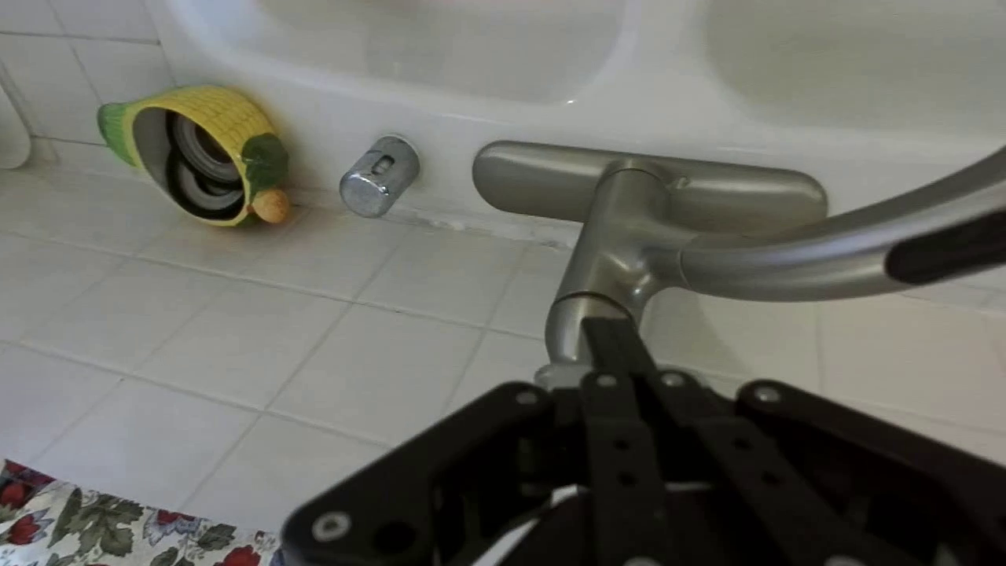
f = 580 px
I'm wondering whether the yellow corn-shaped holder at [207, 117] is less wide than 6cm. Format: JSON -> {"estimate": false}
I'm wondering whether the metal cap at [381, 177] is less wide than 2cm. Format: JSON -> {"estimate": false}
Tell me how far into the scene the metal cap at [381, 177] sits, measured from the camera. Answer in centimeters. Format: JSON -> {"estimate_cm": 43.8}
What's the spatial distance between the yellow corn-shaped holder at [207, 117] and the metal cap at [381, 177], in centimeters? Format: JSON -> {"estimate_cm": 14.6}
